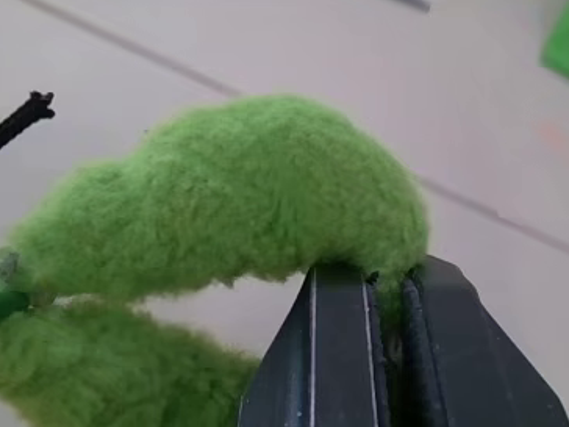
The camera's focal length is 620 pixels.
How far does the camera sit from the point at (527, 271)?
22.1 cm.
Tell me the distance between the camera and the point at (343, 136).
Roughly 9.2 cm from the viewpoint.
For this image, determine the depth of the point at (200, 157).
9.0 cm, roughly.
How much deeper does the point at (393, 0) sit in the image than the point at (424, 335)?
The point at (393, 0) is farther by 26.3 cm.
